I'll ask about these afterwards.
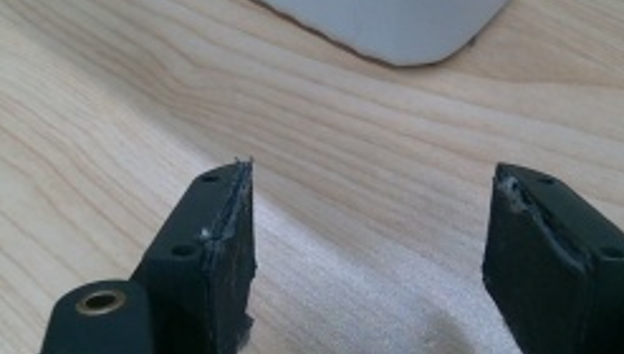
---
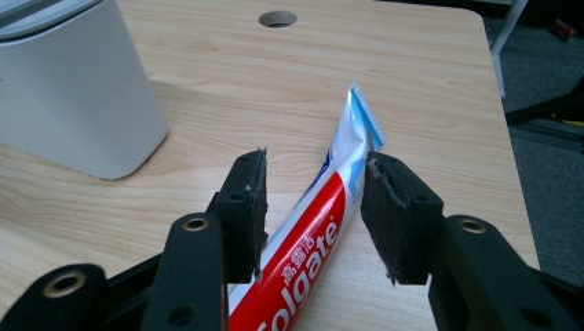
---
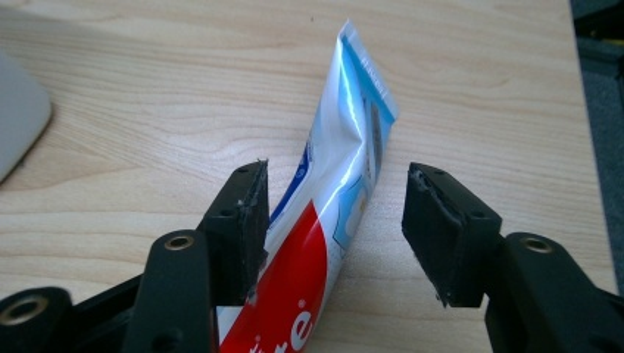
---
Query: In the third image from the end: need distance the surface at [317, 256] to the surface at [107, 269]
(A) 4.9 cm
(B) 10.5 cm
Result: (A) 4.9 cm
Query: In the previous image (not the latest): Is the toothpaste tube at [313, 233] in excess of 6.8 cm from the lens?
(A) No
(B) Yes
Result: (B) Yes
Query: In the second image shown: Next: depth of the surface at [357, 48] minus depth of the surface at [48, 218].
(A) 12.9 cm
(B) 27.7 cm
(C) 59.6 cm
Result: (A) 12.9 cm
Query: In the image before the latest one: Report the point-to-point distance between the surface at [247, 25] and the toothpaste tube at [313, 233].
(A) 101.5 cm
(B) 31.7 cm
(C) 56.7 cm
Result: (B) 31.7 cm
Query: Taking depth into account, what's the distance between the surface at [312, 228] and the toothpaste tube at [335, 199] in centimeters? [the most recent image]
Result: 1.2 cm
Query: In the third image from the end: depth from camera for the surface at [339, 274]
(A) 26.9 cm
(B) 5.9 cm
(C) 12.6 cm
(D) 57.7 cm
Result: (C) 12.6 cm
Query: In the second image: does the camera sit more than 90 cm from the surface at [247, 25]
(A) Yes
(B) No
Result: (B) No
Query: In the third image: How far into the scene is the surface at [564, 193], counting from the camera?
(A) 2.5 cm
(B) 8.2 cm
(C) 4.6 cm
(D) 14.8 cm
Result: (D) 14.8 cm
